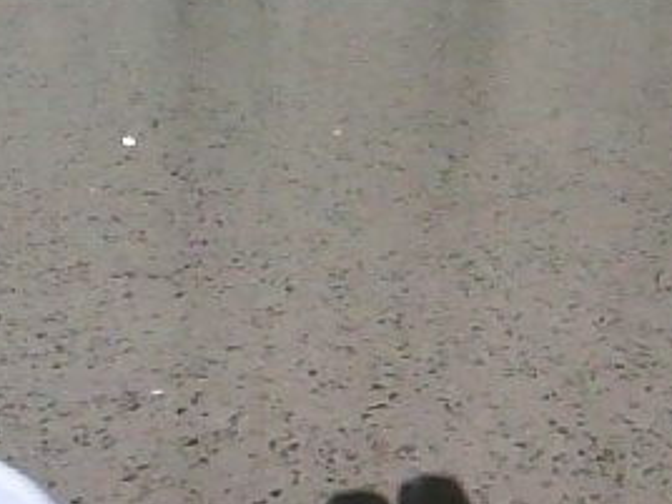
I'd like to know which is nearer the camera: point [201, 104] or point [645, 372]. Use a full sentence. In the depth comparison of point [201, 104] and point [645, 372], the closer one is point [645, 372].
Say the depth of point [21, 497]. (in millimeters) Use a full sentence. The depth of point [21, 497] is 216 mm.
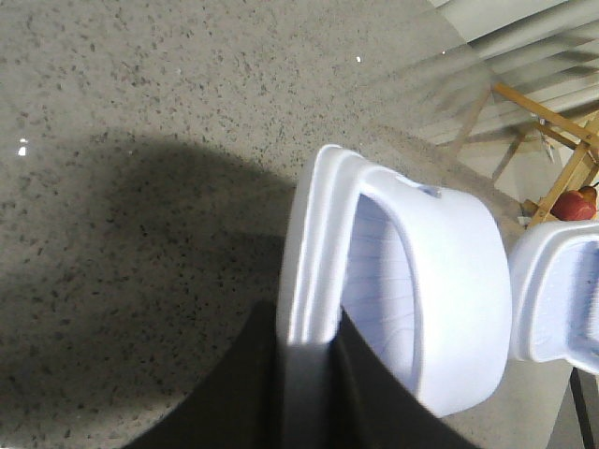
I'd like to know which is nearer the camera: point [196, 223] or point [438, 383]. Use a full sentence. In the depth comparison of point [196, 223] and point [438, 383], the closer one is point [438, 383].
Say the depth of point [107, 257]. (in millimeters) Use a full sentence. The depth of point [107, 257] is 168 mm.
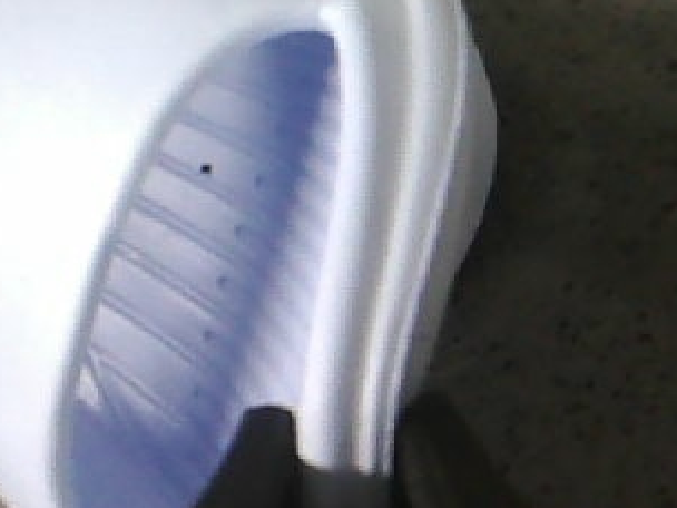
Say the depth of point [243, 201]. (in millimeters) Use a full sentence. The depth of point [243, 201] is 155 mm.
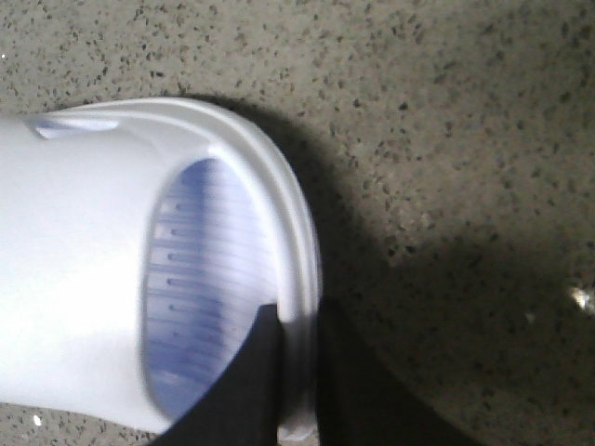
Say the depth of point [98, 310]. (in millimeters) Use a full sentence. The depth of point [98, 310] is 123 mm.
